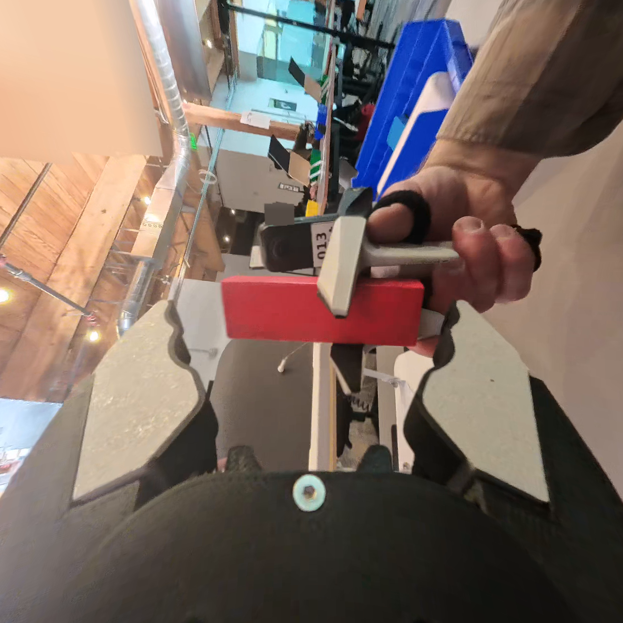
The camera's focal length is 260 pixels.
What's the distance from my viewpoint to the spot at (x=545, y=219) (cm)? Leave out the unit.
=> 24.6
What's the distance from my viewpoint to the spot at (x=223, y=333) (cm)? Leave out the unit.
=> 470.4
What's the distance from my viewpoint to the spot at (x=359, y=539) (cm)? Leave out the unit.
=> 4.3
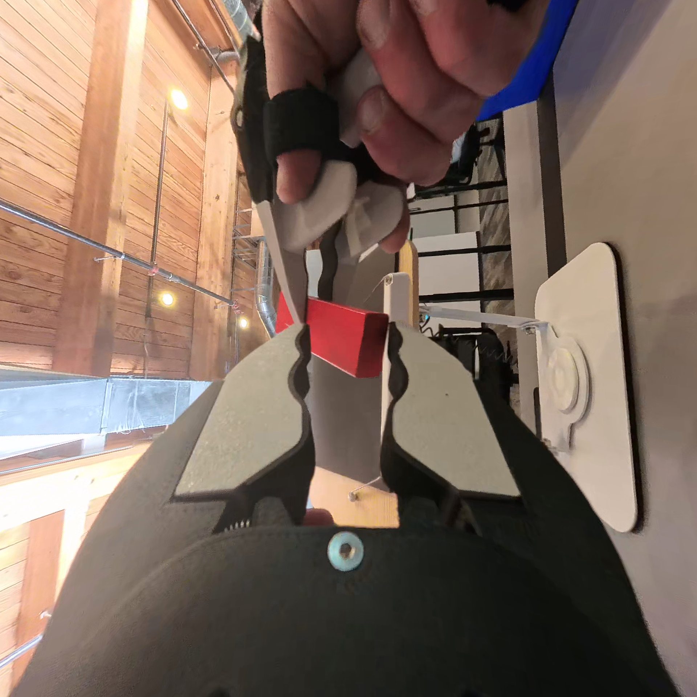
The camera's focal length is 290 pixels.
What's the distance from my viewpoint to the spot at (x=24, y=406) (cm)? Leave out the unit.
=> 129.8
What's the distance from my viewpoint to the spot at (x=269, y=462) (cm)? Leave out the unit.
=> 6.7
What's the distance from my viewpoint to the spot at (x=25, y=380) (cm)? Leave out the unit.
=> 130.1
